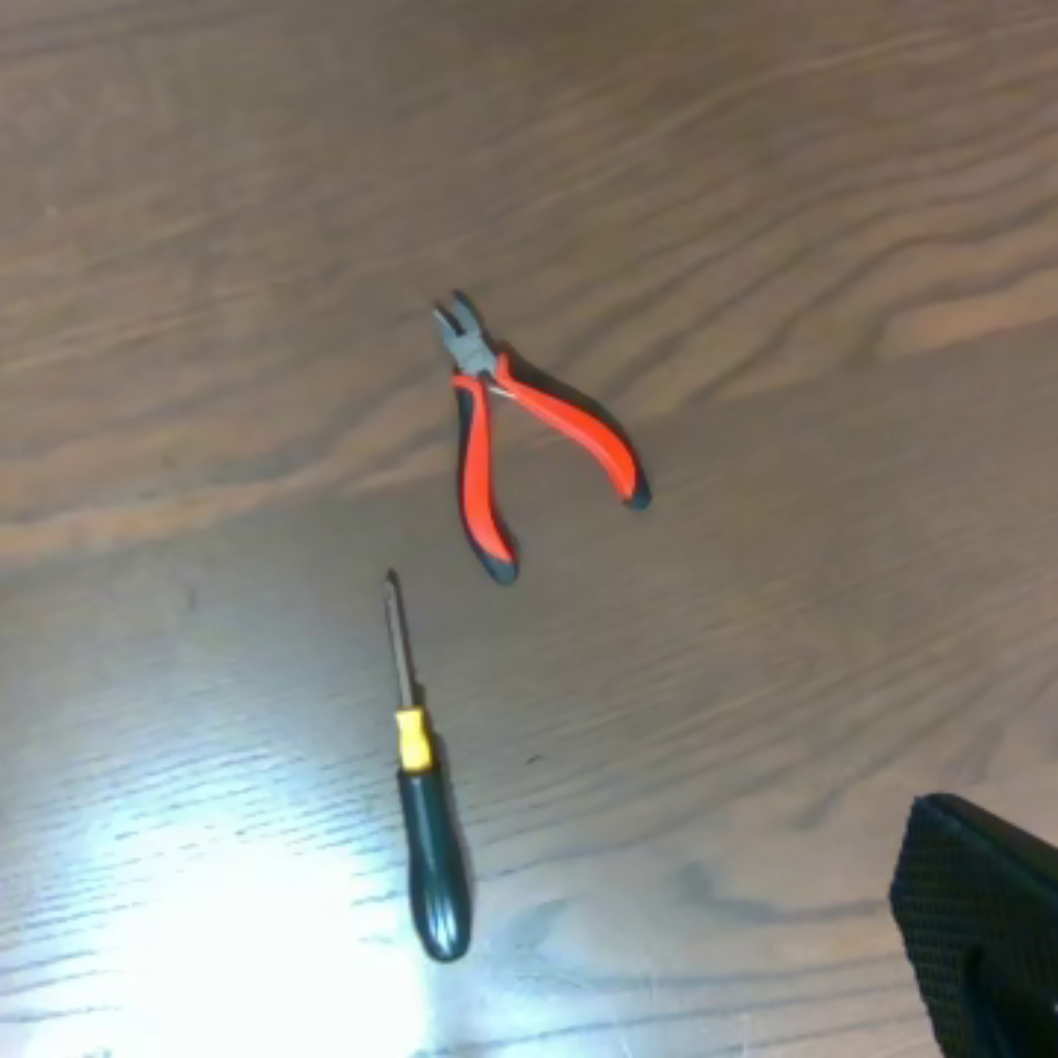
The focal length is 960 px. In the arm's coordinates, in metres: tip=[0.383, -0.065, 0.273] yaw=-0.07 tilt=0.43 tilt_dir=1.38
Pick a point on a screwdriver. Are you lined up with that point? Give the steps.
Screwdriver: at (433, 839)
Where the gripper would land: (399, 613)
Error right in the picture ~ 0.013 m
Error up in the picture ~ -0.086 m
Picture right, in the arm's axes = (cos(yaw), sin(yaw)) = (cos(-0.07), sin(-0.07)) = (0.998, -0.070)
Picture up, in the arm's axes = (-sin(yaw), cos(yaw)) = (0.070, 0.998)
Move = error right * picture right + error up * picture up = 0.013 * (0.998, -0.070) + (-0.086) * (0.070, 0.998) = (0.007, -0.087) m
New position = tip + move = (0.383, -0.065) + (0.007, -0.087) = (0.390, -0.152) m
Distance to move = sqrt(0.007**2 + (-0.087)**2) = 0.087 m
Lined up (within 0.02 m)? 0.087 >= 0.02, so no
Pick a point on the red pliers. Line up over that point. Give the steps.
Red pliers: at (492, 371)
Where the gripper would land: (399, 613)
Error right in the picture ~ 0.035 m
Error up in the picture ~ 0.094 m
Picture right, in the arm's axes = (cos(yaw), sin(yaw)) = (cos(-0.07), sin(-0.07)) = (0.998, -0.070)
Picture up, in the arm's axes = (-sin(yaw), cos(yaw)) = (0.070, 0.998)
Move = error right * picture right + error up * picture up = 0.035 * (0.998, -0.070) + 0.094 * (0.070, 0.998) = (0.042, 0.091) m
New position = tip + move = (0.383, -0.065) + (0.042, 0.091) = (0.425, 0.026) m
Distance to move = sqrt(0.042**2 + 0.091**2) = 0.100 m
Lined up before the move (within 0.02 m)? 0.100 >= 0.02, so no
